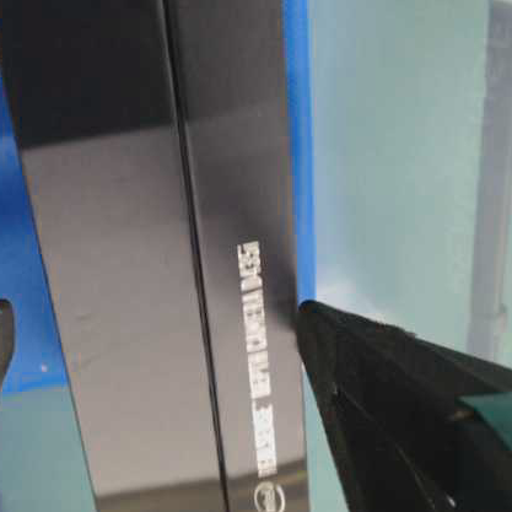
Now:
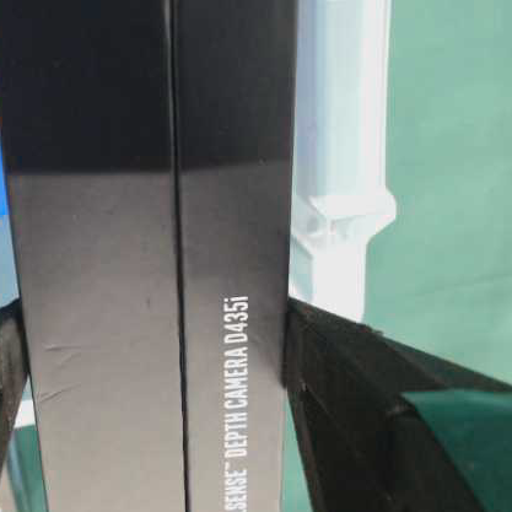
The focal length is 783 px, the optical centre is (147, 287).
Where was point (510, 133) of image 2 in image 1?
out of view
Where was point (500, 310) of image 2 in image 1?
out of view
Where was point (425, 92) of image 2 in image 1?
out of view
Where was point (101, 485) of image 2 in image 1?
out of view
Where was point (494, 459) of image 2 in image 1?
on the gripper
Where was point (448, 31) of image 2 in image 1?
out of view
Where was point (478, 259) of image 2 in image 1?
out of view
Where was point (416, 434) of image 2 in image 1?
on the gripper
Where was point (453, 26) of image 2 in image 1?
out of view
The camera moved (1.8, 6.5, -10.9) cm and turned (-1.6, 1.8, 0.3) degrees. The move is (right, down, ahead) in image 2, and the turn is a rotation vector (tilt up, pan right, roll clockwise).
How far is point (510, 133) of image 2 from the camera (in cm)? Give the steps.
In image 1: out of view, so can't triangulate
Depth ≈ 44.5 cm
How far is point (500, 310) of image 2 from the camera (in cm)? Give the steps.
In image 1: out of view, so can't triangulate
Depth ≈ 50.6 cm
